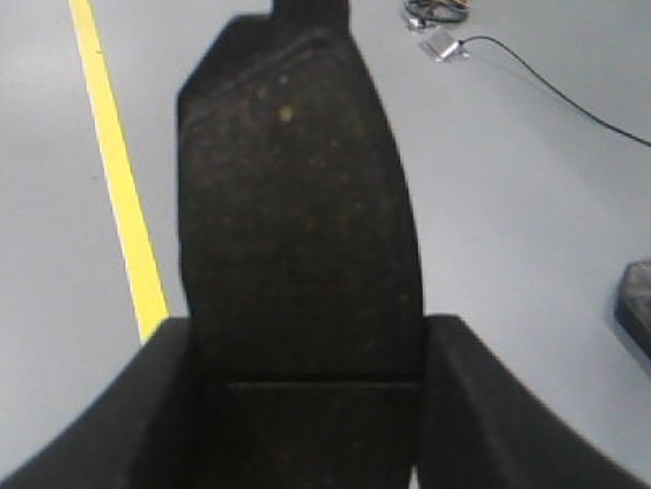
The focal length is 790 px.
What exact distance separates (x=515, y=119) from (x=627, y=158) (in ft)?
0.920

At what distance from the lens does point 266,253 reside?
0.114 meters

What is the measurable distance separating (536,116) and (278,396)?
2.003 meters

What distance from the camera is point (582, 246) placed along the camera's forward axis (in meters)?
1.667

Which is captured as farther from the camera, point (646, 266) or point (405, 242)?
point (646, 266)

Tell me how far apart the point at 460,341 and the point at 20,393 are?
51.11 inches

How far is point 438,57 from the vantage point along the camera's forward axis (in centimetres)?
218.6

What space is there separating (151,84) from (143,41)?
223 mm

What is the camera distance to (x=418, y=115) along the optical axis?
1977 millimetres

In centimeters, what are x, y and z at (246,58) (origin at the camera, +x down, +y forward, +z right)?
(-2.7, 11.3, -1.1)

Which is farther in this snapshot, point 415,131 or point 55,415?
point 415,131

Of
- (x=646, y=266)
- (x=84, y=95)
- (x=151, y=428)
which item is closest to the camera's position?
(x=151, y=428)

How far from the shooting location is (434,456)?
113 millimetres

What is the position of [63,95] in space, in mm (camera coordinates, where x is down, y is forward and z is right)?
(-361, 1897, -638)

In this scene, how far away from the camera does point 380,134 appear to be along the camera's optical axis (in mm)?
114

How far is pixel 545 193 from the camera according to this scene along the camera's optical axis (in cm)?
178.7

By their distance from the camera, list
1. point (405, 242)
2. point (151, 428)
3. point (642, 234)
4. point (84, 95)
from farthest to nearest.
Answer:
point (84, 95)
point (642, 234)
point (405, 242)
point (151, 428)

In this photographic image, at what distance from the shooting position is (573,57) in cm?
226.6

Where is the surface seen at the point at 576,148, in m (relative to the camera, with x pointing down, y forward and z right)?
(-0.233, 1.926, 0.608)

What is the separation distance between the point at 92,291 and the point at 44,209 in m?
0.260

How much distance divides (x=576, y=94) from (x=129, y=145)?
1181 millimetres

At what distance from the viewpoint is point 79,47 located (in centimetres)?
206.8

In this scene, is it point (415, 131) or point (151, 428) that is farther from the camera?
point (415, 131)
